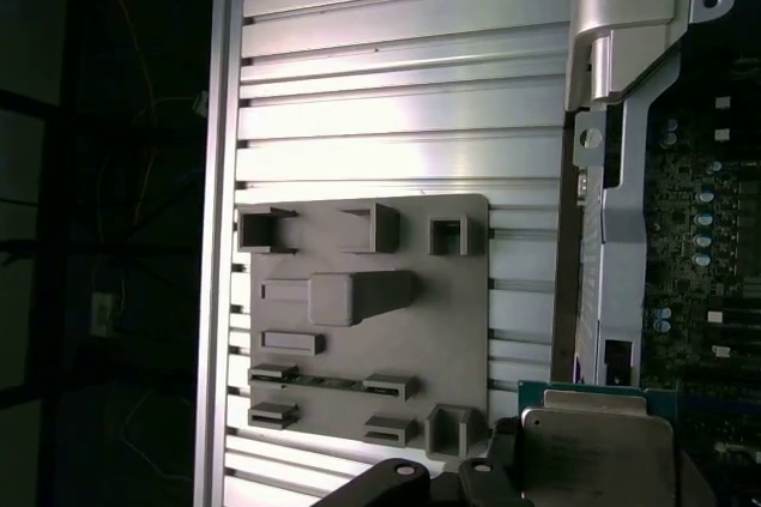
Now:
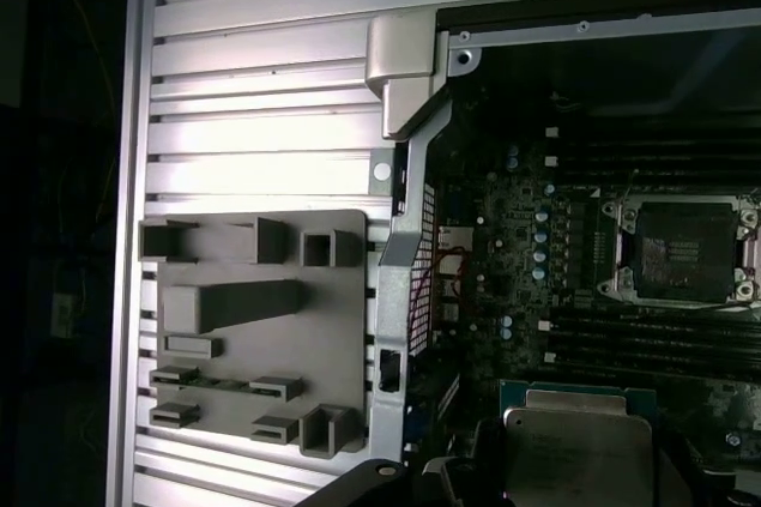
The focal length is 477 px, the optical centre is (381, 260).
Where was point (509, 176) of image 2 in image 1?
[664, 154]
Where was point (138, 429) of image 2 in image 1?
[228, 430]
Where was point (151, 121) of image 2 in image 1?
[240, 105]
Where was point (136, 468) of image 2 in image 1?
[225, 470]
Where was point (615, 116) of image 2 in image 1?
out of view
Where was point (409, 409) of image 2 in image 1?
hidden
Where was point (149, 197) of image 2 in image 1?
[238, 185]
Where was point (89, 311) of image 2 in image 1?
[127, 310]
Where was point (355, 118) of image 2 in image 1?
[471, 96]
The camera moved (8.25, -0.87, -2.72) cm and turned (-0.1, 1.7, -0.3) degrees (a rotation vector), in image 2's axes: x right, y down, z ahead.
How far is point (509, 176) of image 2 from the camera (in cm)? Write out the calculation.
Same point in image 1: (664, 154)
Lens distortion: small
With the camera's turn undone = (664, 154) rotated by (0.1, -1.7, 0.3) degrees = (646, 156)
Disparity in x = 646 − 509 = 137 px
Pixels from centre = 646 − 381 = 265 px
Depth = (focal length × move right − pixels from centre × move ahead) ÷ disparity = (477 × 8.25 − 265 × (-2.72)) ÷ 137 = (3935.25 − (-720.8)) ÷ 137 = 4656.05 ÷ 137 = 34.0 cm
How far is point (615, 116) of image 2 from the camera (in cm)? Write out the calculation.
Same point in image 1: out of view, so can't triangulate
Depth ≈ 31.3 cm
